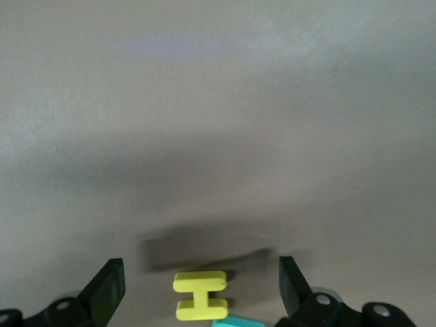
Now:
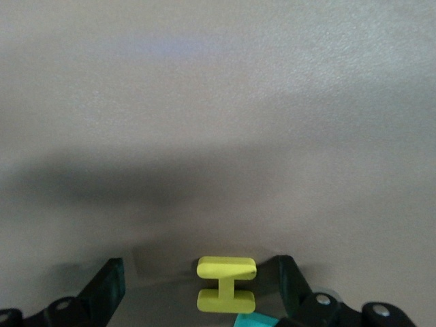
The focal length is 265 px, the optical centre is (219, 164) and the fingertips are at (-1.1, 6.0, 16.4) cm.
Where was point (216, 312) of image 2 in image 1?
[194, 320]
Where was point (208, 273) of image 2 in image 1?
[183, 288]
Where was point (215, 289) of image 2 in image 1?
[191, 300]
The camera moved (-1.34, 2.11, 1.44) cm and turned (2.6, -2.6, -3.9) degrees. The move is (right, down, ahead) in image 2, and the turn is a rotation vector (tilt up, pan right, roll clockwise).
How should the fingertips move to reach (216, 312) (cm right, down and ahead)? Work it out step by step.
Match in image 1: (194, 320)
Lens distortion: small
With the camera's turn undone = (194, 320) rotated by (-2.6, 2.6, 3.9) degrees = (194, 334)
Disparity in x = 194 - 216 = -22 px
Pixels from centre = 194 - 219 = -25 px
Depth = (focal length * move right - pixels from centre * move ahead) / disparity = (265 * (-1.34) - (-25) * 1.44) / (-22) = (-355.1 - (-36)) / (-22) = -319.1 / (-22) = 14.5 cm
Right of the camera = (x - centre x) * depth / focal length = (216 - 219) * 14.5 / 265 = -0.2 cm
Down from the camera = (y - centre y) * depth / focal length = (312 - 164) * 14.5 / 265 = 8.1 cm
From the fingertips = (right, down, depth) - fingertips = (-0.2, 8.1, 14.5) - (-1.1, 6.0, 16.4) = (0.9, 2.1, -1.9) cm
Between the fingers? no
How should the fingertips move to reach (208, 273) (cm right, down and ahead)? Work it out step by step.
Match in image 1: (183, 288)
Lens distortion: small
With the camera's turn undone = (183, 288) rotated by (-2.6, 2.6, 3.9) degrees = (186, 300)
Disparity in y = 300 - 273 = 27 px
Pixels from centre = 300 - 164 = 136 px
Depth = (focal length * move down - pixels from centre * move ahead) / disparity = (265 * 2.11 - 136 * 1.44) / 27 = (559.15 - 195.84) / 27 = 363.31 / 27 = 13.5 cm
Right of the camera = (x - centre x) * depth / focal length = (208 - 219) * 13.5 / 265 = -0.6 cm
Down from the camera = (y - centre y) * depth / focal length = (273 - 164) * 13.5 / 265 = 5.6 cm
From the fingertips = (right, down, depth) - fingertips = (-0.6, 5.6, 13.5) - (-1.1, 6.0, 16.4) = (0.5, -0.4, -2.9) cm
Between the fingers? maybe
